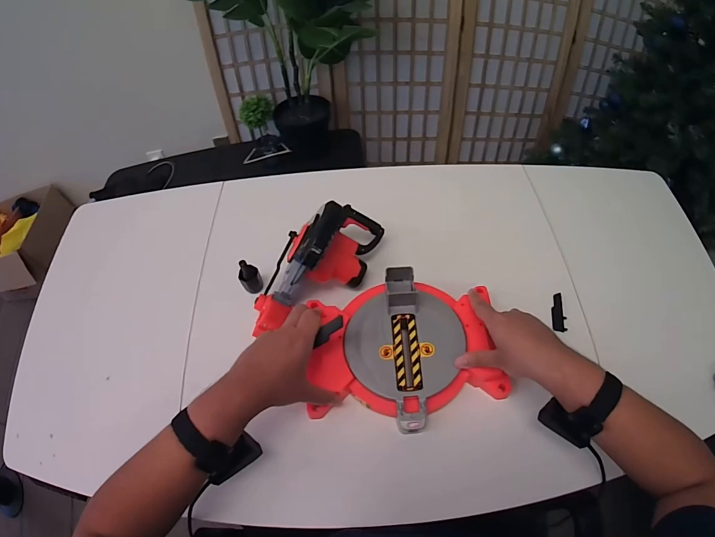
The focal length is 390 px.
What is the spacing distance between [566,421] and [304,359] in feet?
0.96

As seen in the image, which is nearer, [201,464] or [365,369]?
[201,464]

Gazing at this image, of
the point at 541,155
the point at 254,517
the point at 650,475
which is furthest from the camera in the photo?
the point at 541,155

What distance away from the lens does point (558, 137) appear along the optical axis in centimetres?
118.2

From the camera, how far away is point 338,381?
0.45 meters

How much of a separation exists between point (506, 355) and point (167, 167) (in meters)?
1.28

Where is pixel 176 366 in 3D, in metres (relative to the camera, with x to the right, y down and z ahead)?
(-0.265, 0.142, 0.505)

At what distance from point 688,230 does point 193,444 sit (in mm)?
942

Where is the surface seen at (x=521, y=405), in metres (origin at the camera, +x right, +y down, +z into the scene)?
(0.212, 0.177, 0.445)

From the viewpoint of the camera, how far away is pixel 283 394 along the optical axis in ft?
1.22

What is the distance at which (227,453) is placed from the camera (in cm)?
34.2

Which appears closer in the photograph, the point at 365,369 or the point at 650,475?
the point at 650,475

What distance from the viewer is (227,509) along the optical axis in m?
0.41

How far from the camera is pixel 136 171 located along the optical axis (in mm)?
1256

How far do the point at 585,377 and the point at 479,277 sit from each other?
0.870ft

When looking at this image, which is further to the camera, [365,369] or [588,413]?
[365,369]

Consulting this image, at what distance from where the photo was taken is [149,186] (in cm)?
116.7

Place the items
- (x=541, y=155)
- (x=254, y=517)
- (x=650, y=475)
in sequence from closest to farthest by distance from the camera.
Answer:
1. (x=650, y=475)
2. (x=254, y=517)
3. (x=541, y=155)

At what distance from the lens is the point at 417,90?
1.21 meters

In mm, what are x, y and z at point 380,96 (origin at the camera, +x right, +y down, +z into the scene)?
(77, -591, 1229)

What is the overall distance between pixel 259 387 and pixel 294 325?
3.43 inches

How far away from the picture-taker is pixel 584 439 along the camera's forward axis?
339 millimetres

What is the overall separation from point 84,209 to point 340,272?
0.64 metres
